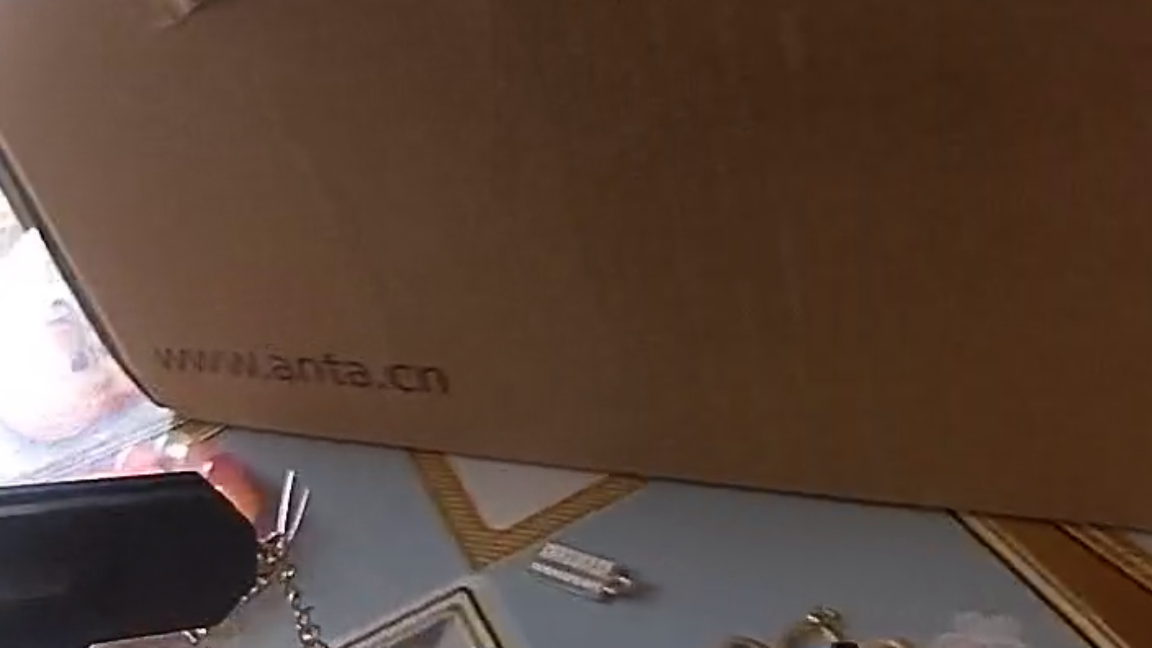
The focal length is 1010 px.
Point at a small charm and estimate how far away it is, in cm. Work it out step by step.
Position in the image: (598, 578)
Opposite edges: (534, 557), (635, 590)
Apparent size = sqrt((635 - 534)^2 + (590 - 557)^2) = 106 px
Physical size ≈ 1.8 cm
Distance from the camera = focal length * physical size / apparent size = 1010 * 1.8 / 106 = 17.2 cm
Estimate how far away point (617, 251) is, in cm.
14.1
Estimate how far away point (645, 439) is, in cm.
16.8
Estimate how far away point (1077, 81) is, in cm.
10.0
